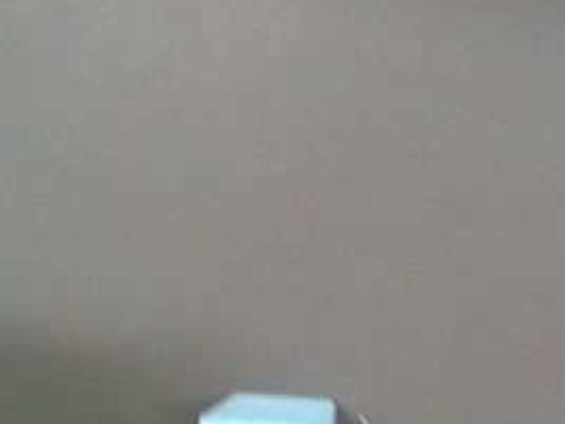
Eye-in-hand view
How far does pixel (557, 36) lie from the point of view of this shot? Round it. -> 43 cm
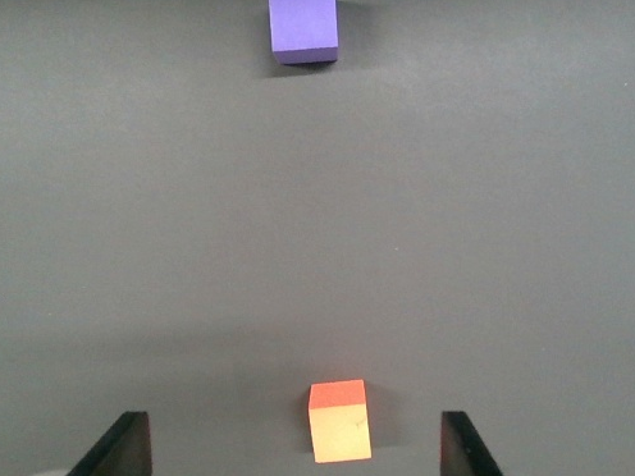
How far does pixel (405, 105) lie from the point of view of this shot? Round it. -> 52 cm
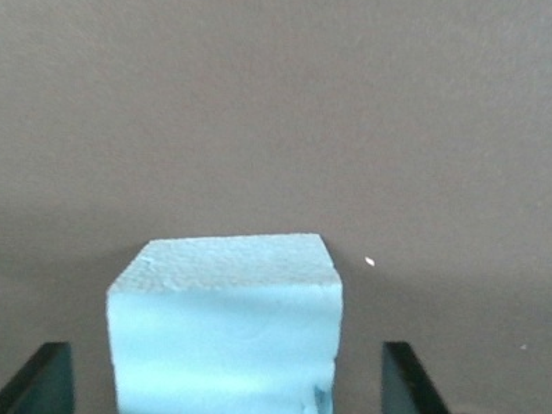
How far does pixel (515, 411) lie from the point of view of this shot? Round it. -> 21 cm
